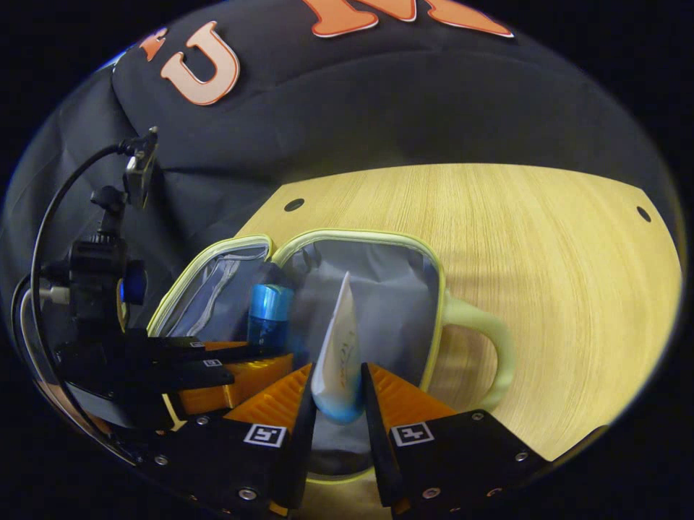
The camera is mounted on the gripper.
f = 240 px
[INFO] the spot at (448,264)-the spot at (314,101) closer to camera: the spot at (448,264)
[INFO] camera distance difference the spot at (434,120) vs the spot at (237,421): 0.273m
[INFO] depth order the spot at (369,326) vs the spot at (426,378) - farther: the spot at (369,326)
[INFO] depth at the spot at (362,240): 0.263m
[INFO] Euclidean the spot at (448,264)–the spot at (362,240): 0.116m
